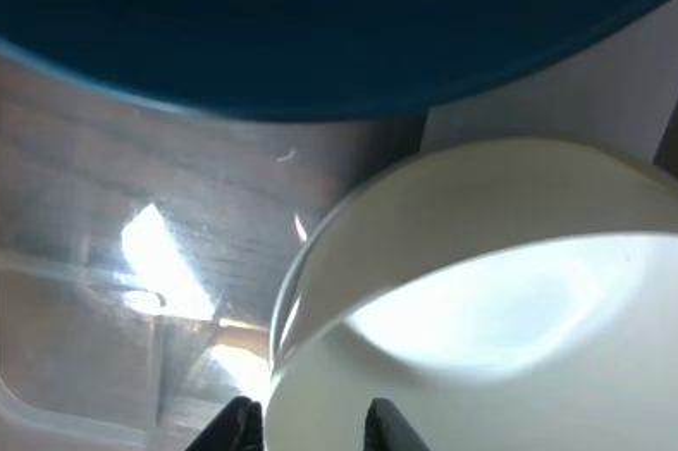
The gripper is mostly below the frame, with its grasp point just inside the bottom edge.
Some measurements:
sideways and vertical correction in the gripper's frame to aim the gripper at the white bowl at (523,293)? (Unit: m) 0.073 metres right / 0.024 metres down
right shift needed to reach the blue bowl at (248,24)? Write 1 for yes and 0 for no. 0
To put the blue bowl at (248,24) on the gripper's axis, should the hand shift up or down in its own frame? up
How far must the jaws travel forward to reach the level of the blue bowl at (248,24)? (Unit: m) about 0.042 metres
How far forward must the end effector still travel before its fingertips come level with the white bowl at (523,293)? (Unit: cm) about 9.2 centimetres
